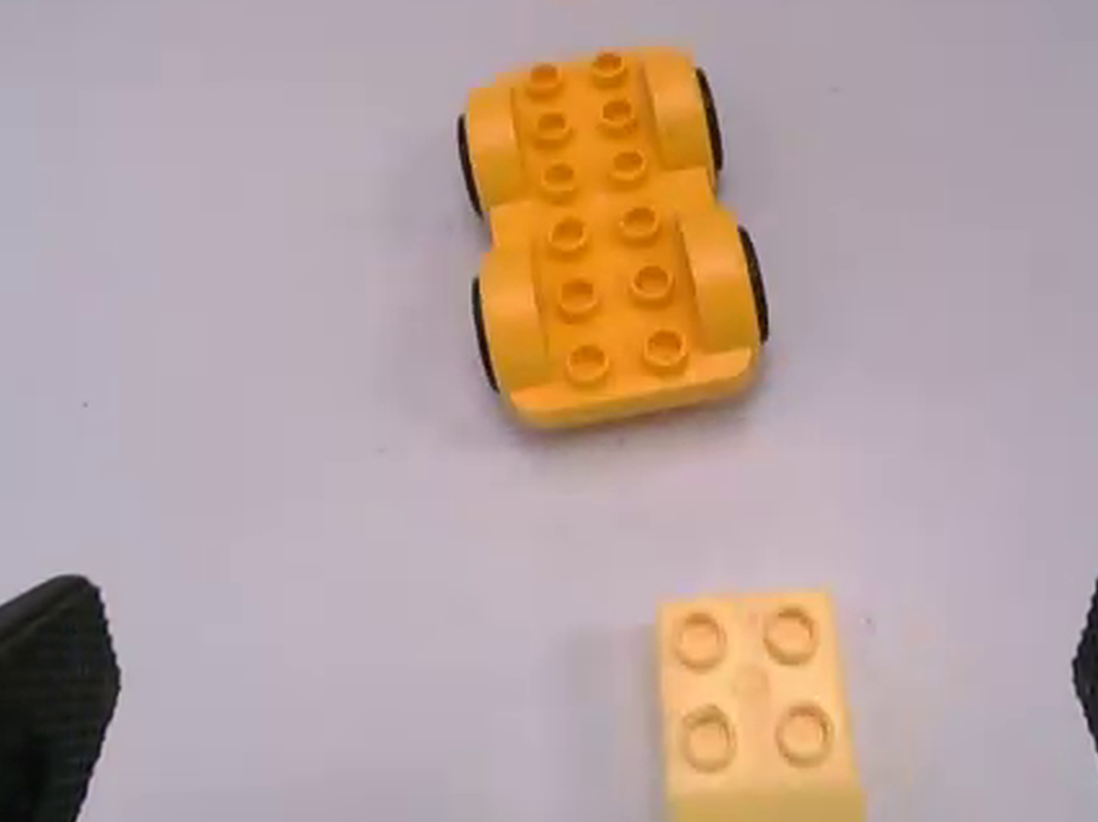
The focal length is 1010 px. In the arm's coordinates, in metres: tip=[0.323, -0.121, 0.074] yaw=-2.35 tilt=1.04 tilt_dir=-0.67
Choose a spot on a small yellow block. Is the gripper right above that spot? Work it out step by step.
Small yellow block: at (764, 740)
Where the gripper would land: (703, 753)
Gap right in the picture ≈ 0.011 m
Gap up in the picture ≈ 0.002 m
Picture right, in the arm's axes = (cos(yaw), sin(yaw)) = (cos(-2.35), sin(-2.35)) = (-0.703, -0.711)
Picture up, in the arm's axes = (-sin(yaw), cos(yaw)) = (0.711, -0.703)
Move = gap right * picture right + gap up * picture up = 0.011 * (-0.703, -0.711) + 0.002 * (0.711, -0.703) = (-0.006, -0.009) m
Target = tip + move = (0.323, -0.121) + (-0.006, -0.009) = (0.317, -0.130) m
Distance to move = sqrt((-0.006)^2 + (-0.009)^2) = 0.011 m
Lined up (within 0.02 m)? 0.011 < 0.02, so yes
